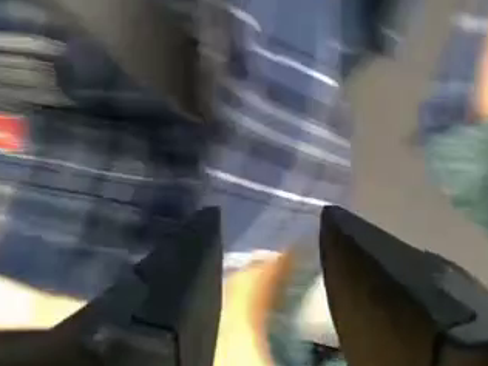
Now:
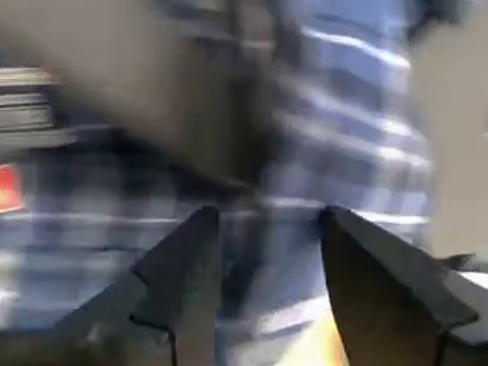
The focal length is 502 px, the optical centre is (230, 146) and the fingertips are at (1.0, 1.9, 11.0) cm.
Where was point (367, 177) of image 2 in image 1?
[290, 165]
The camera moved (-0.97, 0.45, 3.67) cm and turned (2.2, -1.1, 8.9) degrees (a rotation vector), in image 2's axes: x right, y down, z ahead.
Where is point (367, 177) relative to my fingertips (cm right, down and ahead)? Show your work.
Match in image 1: (290, 165)
Lens distortion: small
Corrected for the turn = (290, 165) rotated by (-2.2, 1.1, -8.9) degrees = (304, 174)
Disparity in x = 304 - 367 = -63 px
Pixels from centre = 304 - 230 = 74 px
Depth = (focal length · move right - pixels from centre · move ahead) / disparity = (502 · (-0.97) - 74 · 3.67) / (-63) = (-486.94 - 271.58) / (-63) = -758.52 / (-63) = 12.0 cm
Right of the camera = (x - centre x) · depth / focal length = (367 - 230) · 12.0 / 502 = 3.3 cm
Down from the camera = (y - centre y) · depth / focal length = (177 - 146) · 12.0 / 502 = 0.7 cm
From the fingertips = (right, down, depth) - fingertips = (3.3, 0.7, 12.0) - (1.0, 1.9, 11.0) = (2.3, -1.2, 1.0) cm
Between the fingers? maybe
